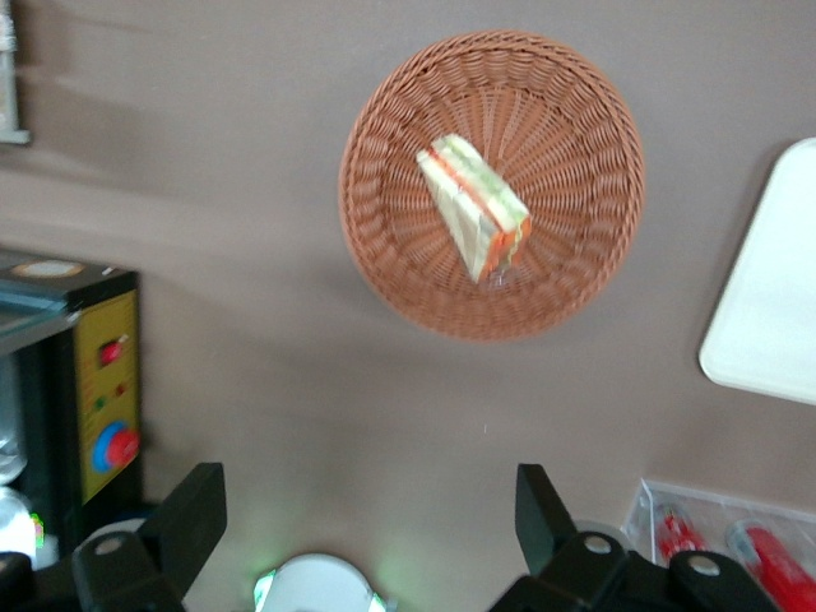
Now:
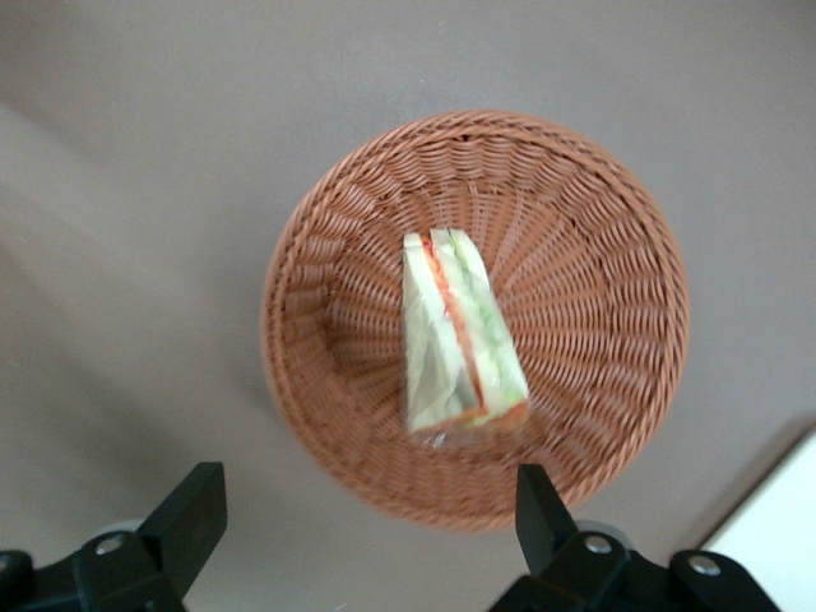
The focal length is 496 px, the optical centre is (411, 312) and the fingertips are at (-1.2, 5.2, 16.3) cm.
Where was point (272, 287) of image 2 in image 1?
[347, 226]
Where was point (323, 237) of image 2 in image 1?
[364, 181]
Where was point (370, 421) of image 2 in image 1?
[448, 291]
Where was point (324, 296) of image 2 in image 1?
[382, 220]
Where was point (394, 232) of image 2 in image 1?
[408, 156]
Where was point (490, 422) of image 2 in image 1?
[521, 247]
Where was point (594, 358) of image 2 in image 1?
[584, 179]
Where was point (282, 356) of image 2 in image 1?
[373, 268]
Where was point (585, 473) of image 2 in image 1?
[606, 258]
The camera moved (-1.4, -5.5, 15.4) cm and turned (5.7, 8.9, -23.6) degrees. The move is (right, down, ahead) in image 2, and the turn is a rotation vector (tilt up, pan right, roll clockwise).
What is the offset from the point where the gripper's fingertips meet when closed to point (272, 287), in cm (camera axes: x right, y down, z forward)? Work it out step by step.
Same point in image 1: (347, 226)
Lens distortion: small
Without the rotation = (347, 226) rotated by (-5.7, -8.9, 23.6) degrees = (301, 239)
Disparity in y = 239 - 287 = -48 px
Pixels from centre = 239 - 312 = -73 px
Depth = (focal length * move down - pixels from centre * move ahead) / disparity = (496 * (-5.5) - (-73) * 15.4) / (-48) = (-2728 - (-1124.2)) / (-48) = -1603.8 / (-48) = 33.4 cm
Right of the camera = (x - centre x) * depth / focal length = (272 - 411) * 33.4 / 496 = -9.4 cm
Down from the camera = (y - centre y) * depth / focal length = (287 - 312) * 33.4 / 496 = -1.7 cm
Offset = (right, down, depth) - fingertips = (-9.4, -1.7, 33.4) - (-1.2, 5.2, 16.3) = (-8.2, -6.9, 17.1) cm
Would the fingertips close on that exact spot? no
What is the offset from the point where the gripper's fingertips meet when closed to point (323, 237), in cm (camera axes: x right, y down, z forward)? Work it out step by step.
Same point in image 1: (364, 181)
Lens distortion: small
Without the rotation = (364, 181) rotated by (-5.7, -8.9, 23.6) degrees = (336, 206)
Disparity in y = 206 - 237 = -31 px
Pixels from centre = 206 - 312 = -106 px
Depth = (focal length * move down - pixels from centre * move ahead) / disparity = (496 * (-5.5) - (-106) * 15.4) / (-31) = (-2728 - (-1632.4)) / (-31) = -1095.6 / (-31) = 35.3 cm
Right of the camera = (x - centre x) * depth / focal length = (323 - 411) * 35.3 / 496 = -6.3 cm
Down from the camera = (y - centre y) * depth / focal length = (237 - 312) * 35.3 / 496 = -5.3 cm
Offset = (right, down, depth) - fingertips = (-6.3, -5.3, 35.3) - (-1.2, 5.2, 16.3) = (-5.1, -10.5, 19.0) cm
Would the fingertips close on that exact spot? no
